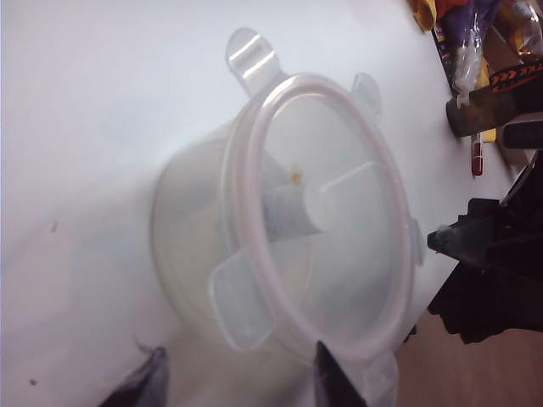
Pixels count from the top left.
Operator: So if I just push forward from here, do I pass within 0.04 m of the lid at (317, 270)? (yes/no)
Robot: No.
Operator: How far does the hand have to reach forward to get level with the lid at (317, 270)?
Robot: 140 mm.
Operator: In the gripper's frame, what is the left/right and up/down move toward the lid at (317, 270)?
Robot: Right: 34 mm, down: 85 mm.
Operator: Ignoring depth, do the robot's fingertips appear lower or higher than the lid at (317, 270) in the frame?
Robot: Lower.
